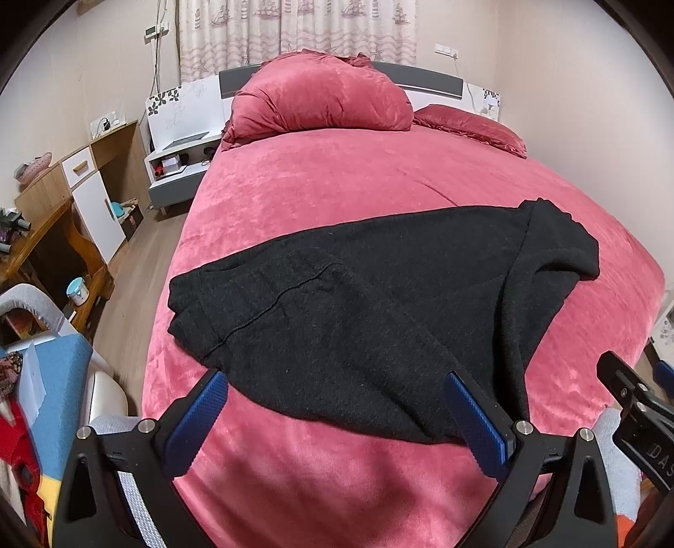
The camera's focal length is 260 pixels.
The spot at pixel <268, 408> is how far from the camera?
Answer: 22.4cm
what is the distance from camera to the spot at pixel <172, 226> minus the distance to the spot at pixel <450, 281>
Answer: 113.1cm
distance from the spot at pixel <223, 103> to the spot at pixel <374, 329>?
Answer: 185.7cm
